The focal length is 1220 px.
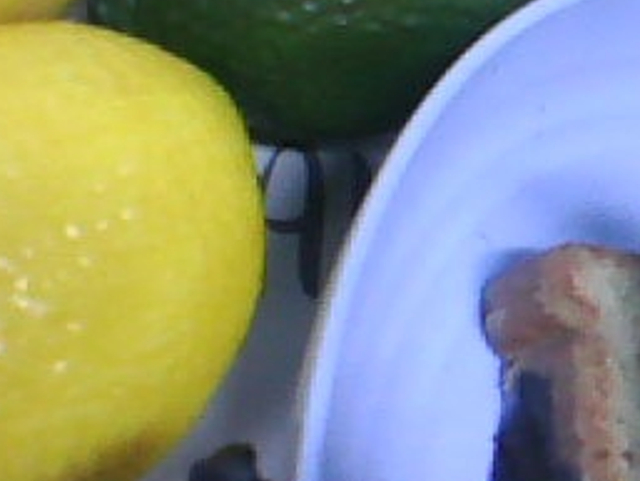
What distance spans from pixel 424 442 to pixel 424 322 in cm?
1.7

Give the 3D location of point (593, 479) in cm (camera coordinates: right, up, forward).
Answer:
(3.7, -3.2, 16.2)

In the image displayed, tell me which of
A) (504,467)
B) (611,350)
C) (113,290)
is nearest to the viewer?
(504,467)

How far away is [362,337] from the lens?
0.548ft

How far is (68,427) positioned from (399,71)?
78mm

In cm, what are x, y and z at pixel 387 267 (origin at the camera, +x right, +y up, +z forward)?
(1.0, -0.4, 17.2)

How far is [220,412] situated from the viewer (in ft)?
0.637

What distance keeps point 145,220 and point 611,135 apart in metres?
0.097

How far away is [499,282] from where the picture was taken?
0.186 metres

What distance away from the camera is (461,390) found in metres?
0.181

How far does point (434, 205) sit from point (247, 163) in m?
0.034

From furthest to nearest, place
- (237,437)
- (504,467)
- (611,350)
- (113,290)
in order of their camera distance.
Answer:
(237,437) → (611,350) → (113,290) → (504,467)

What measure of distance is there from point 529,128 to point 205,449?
0.237 feet

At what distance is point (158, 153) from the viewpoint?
0.145m

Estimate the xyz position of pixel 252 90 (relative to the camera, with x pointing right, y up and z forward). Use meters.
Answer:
(-0.010, 0.023, 0.186)

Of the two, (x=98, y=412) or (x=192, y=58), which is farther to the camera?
(x=192, y=58)

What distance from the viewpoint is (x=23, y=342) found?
134mm

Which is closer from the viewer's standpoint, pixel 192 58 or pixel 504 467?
pixel 504 467

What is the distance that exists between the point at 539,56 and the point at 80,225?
8.3 centimetres

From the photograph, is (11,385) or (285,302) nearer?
(11,385)

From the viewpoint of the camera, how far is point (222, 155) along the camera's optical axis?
0.501 ft

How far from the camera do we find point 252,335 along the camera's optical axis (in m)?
0.202

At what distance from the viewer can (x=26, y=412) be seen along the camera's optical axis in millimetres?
136
